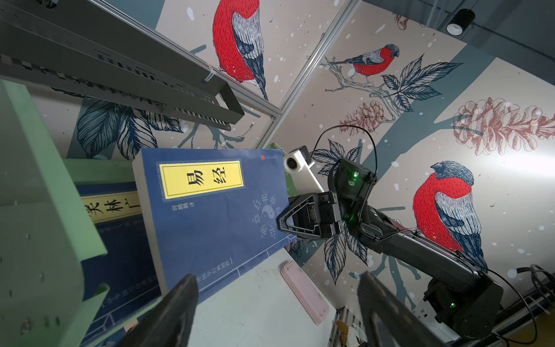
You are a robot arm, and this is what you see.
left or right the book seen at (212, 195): left
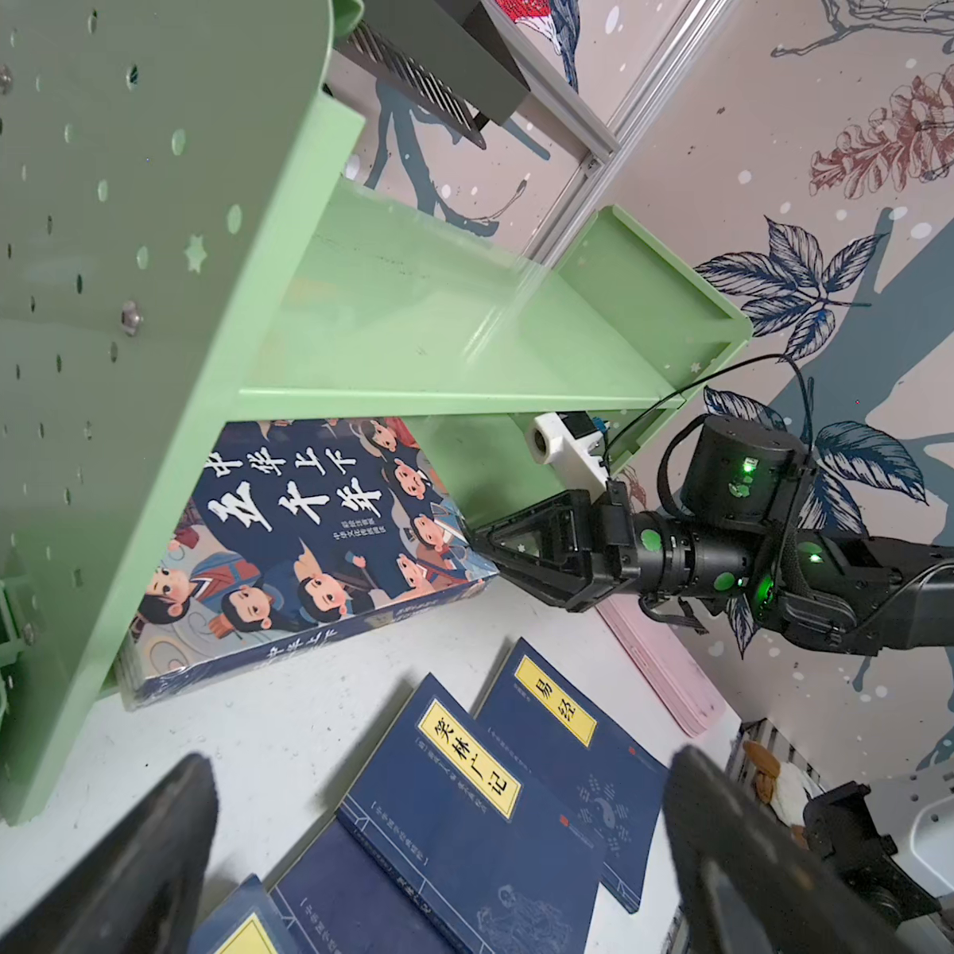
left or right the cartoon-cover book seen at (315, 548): left
